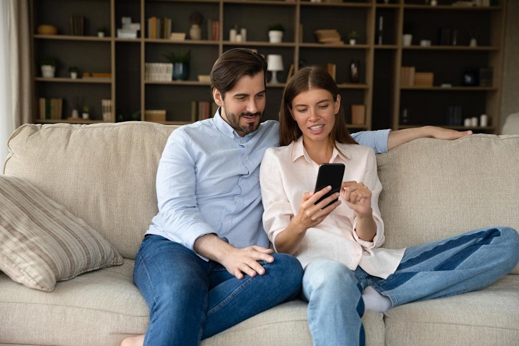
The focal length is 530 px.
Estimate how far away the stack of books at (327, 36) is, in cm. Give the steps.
Edge pixels: (316, 36), (341, 36)
Physical span ≈ 25.0 cm
Span in the image = 341 - 316 = 25 px
Distance from the camera = focal length * physical span / span in the image = 530 * 25.0 / 25 = 530.0 cm
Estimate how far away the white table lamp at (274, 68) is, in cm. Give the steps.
Edge pixels: (274, 54), (276, 83)
Physical span ≈ 29.0 cm
Span in the image = sqrt((276 - 274)^2 + (83 - 54)^2) = 29 px
Distance from the camera = focal length * physical span / span in the image = 530 * 29.0 / 29 = 530.0 cm
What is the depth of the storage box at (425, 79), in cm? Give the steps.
Edge pixels: (414, 79), (433, 79)
Physical span ≈ 20.6 cm
Span in the image = 433 - 414 = 19 px
Distance from the camera = focal length * physical span / span in the image = 530 * 20.6 / 19 = 574.6 cm
